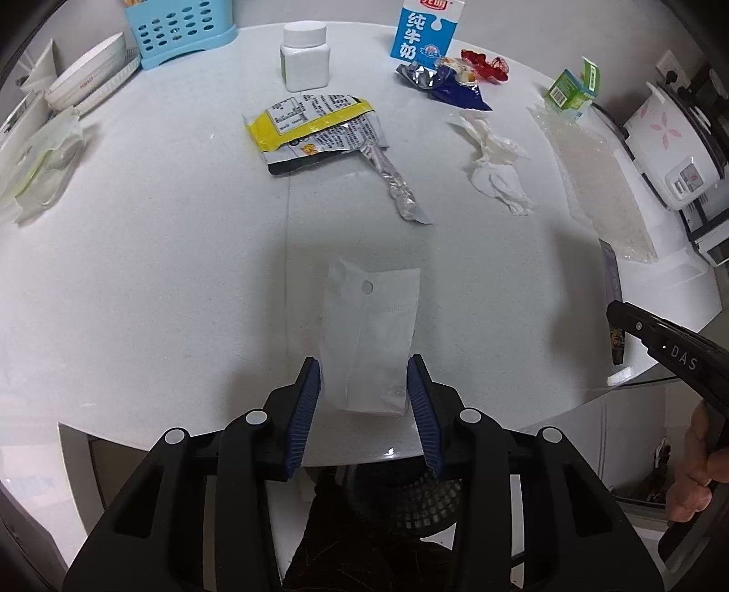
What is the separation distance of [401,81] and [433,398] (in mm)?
299

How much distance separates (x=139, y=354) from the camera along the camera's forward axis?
13.0 centimetres

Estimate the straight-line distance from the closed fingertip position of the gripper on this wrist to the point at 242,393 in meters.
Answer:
0.07

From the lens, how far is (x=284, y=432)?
0.236ft

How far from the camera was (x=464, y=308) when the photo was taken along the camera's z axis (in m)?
0.16

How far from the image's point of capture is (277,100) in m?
0.20

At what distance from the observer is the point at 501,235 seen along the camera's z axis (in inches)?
7.23

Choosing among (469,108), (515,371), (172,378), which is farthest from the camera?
(469,108)

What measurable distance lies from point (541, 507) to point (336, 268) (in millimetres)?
130

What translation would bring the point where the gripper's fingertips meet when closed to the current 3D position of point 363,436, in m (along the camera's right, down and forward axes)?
(0.001, 0.038, 0.006)

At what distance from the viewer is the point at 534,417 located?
150 millimetres

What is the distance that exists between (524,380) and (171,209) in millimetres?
268

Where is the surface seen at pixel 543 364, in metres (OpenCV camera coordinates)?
(0.125, 0.045, 0.161)

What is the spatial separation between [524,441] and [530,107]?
1.321 ft

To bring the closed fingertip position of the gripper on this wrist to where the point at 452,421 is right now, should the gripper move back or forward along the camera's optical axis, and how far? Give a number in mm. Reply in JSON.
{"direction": "back", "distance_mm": 55}

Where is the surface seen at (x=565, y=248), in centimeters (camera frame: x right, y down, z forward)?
(17.5, -4.4, 19.2)

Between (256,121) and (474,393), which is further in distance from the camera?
(256,121)

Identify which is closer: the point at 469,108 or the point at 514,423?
the point at 514,423

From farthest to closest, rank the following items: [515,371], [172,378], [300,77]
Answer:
[300,77] > [515,371] > [172,378]

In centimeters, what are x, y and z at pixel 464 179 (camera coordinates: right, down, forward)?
(8.1, -9.4, 19.4)

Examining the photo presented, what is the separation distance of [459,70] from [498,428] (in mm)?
285

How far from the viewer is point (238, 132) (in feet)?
0.60

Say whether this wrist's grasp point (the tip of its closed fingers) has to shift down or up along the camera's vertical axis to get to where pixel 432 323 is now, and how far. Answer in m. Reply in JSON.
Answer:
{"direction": "up", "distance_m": 0.021}

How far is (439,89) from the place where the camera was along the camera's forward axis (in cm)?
20.8

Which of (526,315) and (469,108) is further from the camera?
(469,108)

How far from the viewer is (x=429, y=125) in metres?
0.21

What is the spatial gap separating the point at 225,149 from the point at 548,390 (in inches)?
11.69
